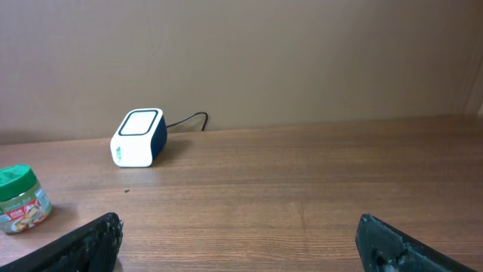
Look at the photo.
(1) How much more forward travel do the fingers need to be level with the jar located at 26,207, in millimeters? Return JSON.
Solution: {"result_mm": 206}
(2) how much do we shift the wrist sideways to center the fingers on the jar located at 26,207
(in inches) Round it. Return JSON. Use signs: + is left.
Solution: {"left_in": 12}
